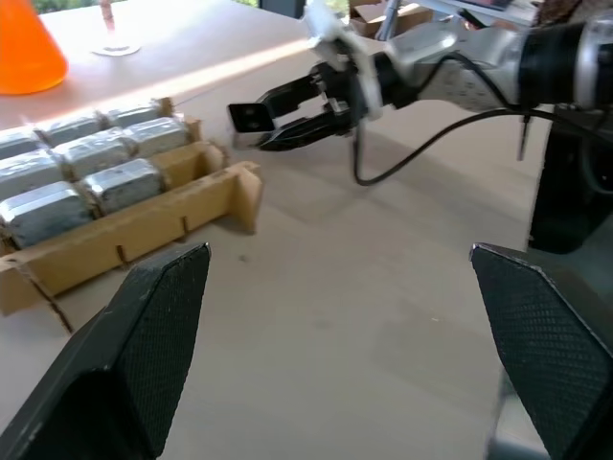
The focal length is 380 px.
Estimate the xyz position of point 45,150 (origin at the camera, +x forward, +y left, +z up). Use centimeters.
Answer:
(24.9, 17.5, 5.4)

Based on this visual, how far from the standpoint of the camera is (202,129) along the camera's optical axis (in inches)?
14.57

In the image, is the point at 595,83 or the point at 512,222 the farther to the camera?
the point at 512,222

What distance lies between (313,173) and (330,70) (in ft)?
0.290

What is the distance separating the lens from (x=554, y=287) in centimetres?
7.0

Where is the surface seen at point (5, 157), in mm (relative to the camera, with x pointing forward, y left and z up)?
(243, 198, 48)

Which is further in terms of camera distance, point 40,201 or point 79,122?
point 79,122

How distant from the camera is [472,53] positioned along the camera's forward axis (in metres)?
0.290

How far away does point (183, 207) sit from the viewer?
0.253 m

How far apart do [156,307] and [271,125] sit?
0.974 feet

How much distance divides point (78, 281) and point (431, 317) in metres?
0.218

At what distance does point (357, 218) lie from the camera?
0.305 metres

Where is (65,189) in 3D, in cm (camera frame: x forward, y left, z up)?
(22.3, 14.4, 2.5)

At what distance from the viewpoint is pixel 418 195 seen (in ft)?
1.099

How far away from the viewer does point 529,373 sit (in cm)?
7.5

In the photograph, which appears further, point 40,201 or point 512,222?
point 512,222

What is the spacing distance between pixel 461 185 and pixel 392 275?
0.463 ft

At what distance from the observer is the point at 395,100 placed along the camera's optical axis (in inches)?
13.04

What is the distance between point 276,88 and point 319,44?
7.3cm

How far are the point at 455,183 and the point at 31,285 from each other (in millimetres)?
334

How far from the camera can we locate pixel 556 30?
0.881ft
